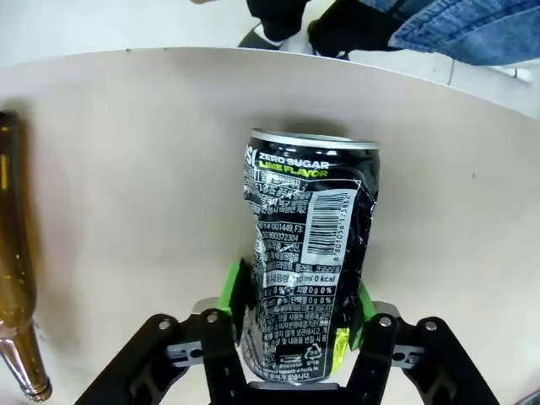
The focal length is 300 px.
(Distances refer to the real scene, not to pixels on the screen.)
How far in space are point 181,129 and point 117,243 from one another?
0.213 ft

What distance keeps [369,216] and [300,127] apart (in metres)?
0.053

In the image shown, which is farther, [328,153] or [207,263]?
[207,263]

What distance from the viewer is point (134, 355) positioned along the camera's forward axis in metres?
0.087

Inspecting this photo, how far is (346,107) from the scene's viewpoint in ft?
0.432

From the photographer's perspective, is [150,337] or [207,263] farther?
[207,263]

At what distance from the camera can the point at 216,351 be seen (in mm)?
92

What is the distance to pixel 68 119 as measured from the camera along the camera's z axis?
0.387 feet

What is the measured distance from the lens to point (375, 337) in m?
0.097

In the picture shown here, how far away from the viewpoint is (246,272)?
14.6 centimetres

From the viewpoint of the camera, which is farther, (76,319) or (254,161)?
(76,319)

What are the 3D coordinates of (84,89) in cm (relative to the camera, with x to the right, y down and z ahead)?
(-9.1, -6.1, 11.6)

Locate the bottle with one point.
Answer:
(15, 279)

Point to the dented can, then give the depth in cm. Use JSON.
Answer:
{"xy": [308, 254], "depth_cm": 10.5}

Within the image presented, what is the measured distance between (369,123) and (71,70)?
147 mm

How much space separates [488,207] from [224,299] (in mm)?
164

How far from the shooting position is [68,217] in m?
0.131

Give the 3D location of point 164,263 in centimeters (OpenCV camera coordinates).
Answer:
(-5.6, 2.3, 14.4)

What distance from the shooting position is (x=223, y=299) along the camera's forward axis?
0.118m
